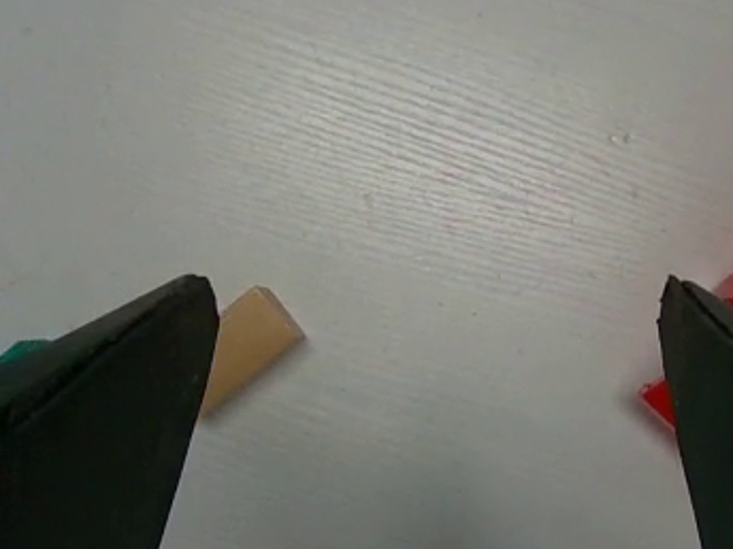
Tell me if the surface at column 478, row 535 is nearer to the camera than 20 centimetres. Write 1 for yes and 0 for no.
0
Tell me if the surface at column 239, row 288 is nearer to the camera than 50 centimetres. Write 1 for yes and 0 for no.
1
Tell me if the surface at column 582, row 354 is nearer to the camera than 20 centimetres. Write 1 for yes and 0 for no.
0
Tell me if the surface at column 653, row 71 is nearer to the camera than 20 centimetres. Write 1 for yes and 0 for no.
0
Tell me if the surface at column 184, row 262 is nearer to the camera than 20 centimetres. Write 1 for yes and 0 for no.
0
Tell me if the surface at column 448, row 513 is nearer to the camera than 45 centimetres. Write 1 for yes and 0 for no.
1
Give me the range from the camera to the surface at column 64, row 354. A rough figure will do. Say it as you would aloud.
Eleven centimetres.
